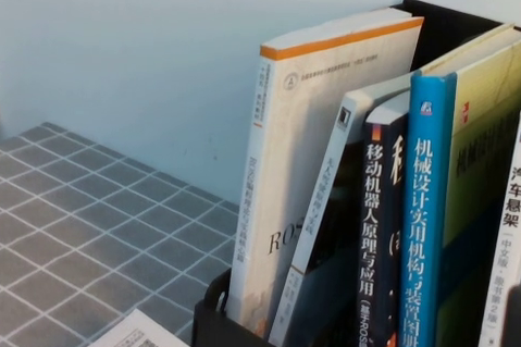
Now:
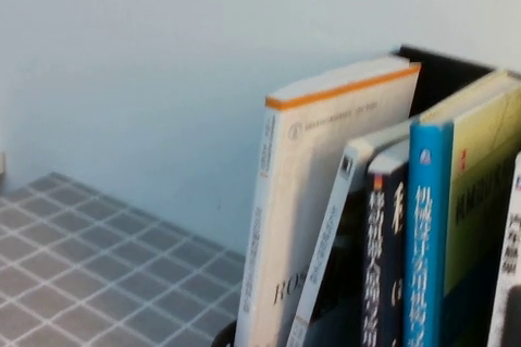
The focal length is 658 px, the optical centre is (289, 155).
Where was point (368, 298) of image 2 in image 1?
[364, 249]
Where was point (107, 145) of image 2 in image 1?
[102, 93]
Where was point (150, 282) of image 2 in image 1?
[146, 230]
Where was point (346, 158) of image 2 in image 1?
[344, 109]
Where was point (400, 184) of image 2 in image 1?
[400, 136]
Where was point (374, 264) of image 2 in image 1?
[371, 215]
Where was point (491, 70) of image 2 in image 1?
[496, 24]
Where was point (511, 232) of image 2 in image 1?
[514, 184]
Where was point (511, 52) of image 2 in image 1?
[518, 4]
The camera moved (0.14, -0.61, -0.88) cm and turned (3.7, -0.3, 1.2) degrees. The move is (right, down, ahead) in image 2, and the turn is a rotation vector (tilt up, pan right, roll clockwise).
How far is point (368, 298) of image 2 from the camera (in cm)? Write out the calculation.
Match in image 1: (364, 249)
Lens distortion: small
Without the rotation = (364, 249) rotated by (-3.7, 0.3, -1.2) degrees = (371, 291)
Shift in y = 291 - 298 = -7 px, too small to triangulate
Depth by eye ≈ 40.8 cm
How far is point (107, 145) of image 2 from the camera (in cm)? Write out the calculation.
Match in image 1: (102, 93)
Lens distortion: small
Without the rotation = (102, 93) rotated by (-3.7, 0.3, -1.2) degrees = (106, 140)
Shift in y = 140 - 145 = -5 px, too small to triangulate
Depth by eye ≈ 82.3 cm
